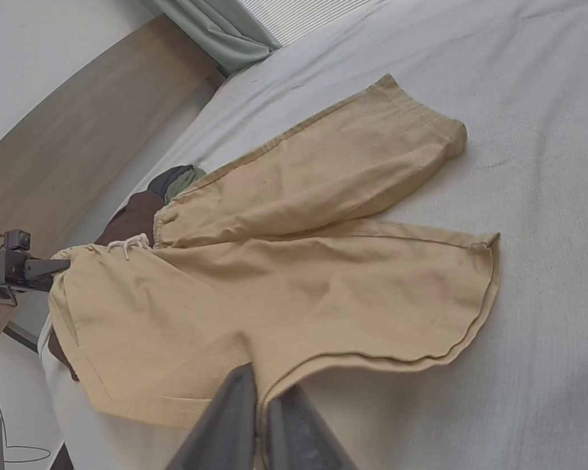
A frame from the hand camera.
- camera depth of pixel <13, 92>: 0.673 metres.
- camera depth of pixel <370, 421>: 0.169 metres.
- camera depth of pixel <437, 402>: 0.155 metres.
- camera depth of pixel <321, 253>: 0.266 metres.
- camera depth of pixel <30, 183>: 0.722 metres.
